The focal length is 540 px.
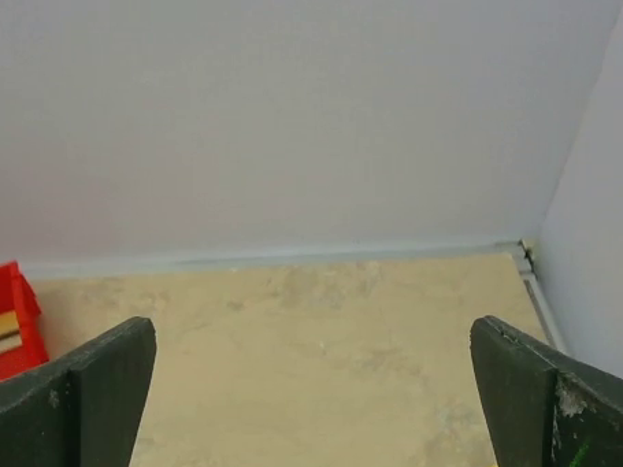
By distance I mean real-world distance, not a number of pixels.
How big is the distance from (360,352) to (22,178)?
0.489 m

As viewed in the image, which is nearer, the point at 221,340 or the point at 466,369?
the point at 466,369

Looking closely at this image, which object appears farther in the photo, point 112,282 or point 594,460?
point 112,282

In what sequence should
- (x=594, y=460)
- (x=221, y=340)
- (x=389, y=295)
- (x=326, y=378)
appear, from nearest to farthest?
1. (x=594, y=460)
2. (x=326, y=378)
3. (x=221, y=340)
4. (x=389, y=295)

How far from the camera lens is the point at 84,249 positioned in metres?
0.789

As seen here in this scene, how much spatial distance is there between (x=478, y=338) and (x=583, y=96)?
59.1 cm

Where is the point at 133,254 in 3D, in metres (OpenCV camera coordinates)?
(-0.263, 0.031, 0.796)

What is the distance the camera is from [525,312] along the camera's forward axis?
28.00 inches

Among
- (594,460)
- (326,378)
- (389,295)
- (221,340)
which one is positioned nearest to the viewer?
(594,460)

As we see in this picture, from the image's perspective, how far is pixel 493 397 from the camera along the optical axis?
0.130 metres

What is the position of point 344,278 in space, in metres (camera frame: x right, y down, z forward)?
(0.047, 0.065, 0.765)

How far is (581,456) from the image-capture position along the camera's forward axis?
0.283ft

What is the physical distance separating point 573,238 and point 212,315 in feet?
1.572

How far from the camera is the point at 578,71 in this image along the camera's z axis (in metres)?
0.612

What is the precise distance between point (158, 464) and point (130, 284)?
0.283 metres

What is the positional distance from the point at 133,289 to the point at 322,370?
11.88 inches

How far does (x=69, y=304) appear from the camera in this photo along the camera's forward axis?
2.452ft

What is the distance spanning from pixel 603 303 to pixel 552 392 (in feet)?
1.931

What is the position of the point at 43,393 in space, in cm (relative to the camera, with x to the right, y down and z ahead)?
(-4.6, 2.7, 9.0)

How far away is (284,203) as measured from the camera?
0.740m

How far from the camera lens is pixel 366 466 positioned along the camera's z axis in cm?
56.6

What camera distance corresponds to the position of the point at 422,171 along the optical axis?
70.9 cm
